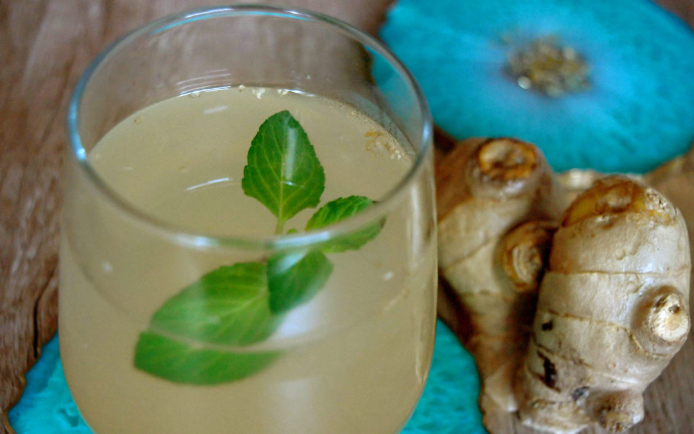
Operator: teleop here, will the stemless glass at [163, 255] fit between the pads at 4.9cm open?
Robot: No
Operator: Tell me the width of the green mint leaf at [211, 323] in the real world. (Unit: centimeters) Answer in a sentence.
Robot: The span of the green mint leaf at [211, 323] from edge to edge is 2.1cm.
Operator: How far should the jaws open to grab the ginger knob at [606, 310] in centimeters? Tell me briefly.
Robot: Measured across, the ginger knob at [606, 310] comes to 4.2cm.
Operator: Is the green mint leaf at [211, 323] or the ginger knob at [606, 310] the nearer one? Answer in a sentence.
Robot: From the camera's viewpoint, the closer of the green mint leaf at [211, 323] and the ginger knob at [606, 310] is the green mint leaf.
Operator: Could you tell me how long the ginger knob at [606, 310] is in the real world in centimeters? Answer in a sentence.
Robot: In the real world, the longest dimension of the ginger knob at [606, 310] is about 7.2cm.
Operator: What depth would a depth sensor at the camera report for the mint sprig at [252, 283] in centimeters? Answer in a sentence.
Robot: From the viewpoint of this photo, the mint sprig at [252, 283] is 23.7cm away.
